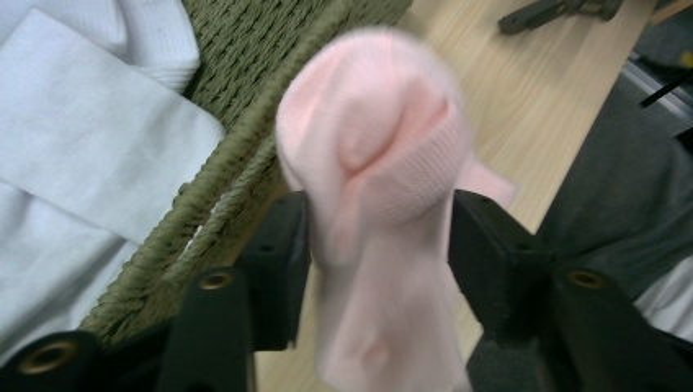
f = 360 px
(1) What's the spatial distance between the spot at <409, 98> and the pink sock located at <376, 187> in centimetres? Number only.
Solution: 2.8
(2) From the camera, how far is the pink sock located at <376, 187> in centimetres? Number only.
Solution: 10.9
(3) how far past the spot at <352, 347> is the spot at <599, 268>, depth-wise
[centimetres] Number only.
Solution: 22.8
